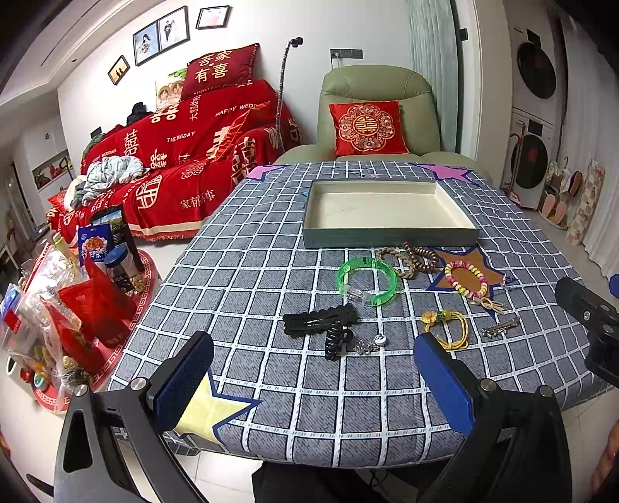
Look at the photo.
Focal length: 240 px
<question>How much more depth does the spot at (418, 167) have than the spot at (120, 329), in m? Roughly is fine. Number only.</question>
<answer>0.18</answer>
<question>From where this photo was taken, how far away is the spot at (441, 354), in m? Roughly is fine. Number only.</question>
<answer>0.08</answer>
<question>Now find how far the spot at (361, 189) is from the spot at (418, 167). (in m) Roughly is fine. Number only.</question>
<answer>0.30</answer>
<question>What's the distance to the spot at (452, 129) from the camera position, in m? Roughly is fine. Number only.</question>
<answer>1.17</answer>
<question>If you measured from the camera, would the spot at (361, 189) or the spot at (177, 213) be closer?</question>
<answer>spot at (361, 189)</answer>
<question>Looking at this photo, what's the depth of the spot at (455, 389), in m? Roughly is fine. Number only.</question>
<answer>0.06</answer>
